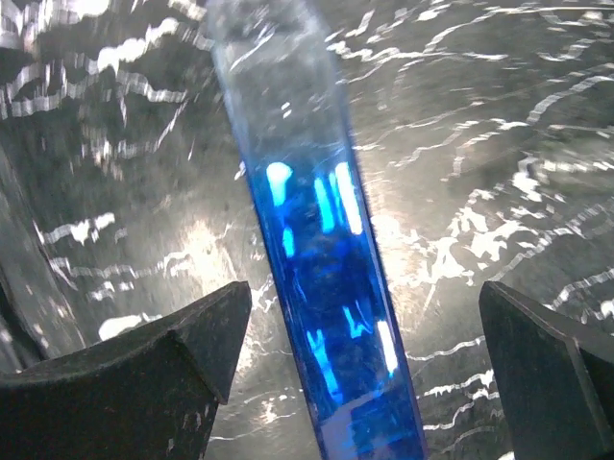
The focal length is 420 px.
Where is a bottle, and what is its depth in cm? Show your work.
Pixel: (277, 72)
Opposite edges: (266, 243), (368, 216)
Span in the image = √((368 − 266)² + (243 − 216)²) = 106 px
True span ≈ 7.1 cm
Distance from the camera = focal length × true span ÷ span in the image = 420 × 7.1 ÷ 106 = 28.1 cm
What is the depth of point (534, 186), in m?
0.303
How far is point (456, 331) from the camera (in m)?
0.299
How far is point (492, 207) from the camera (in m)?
0.299
